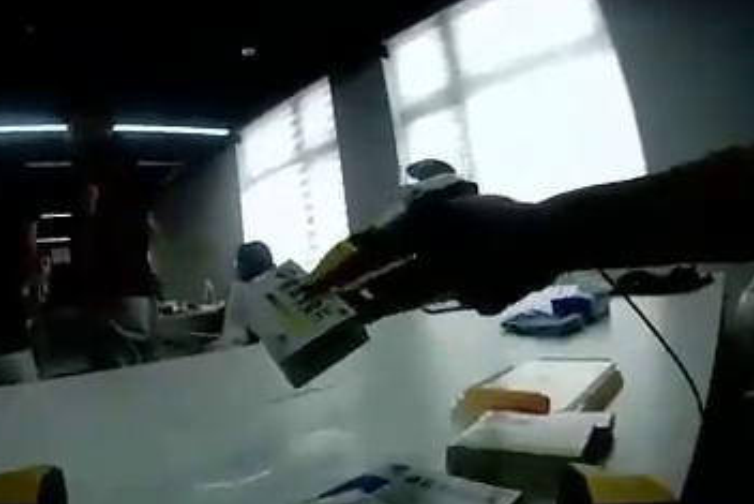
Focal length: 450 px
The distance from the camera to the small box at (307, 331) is 0.302m.
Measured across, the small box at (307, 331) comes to 0.059m.
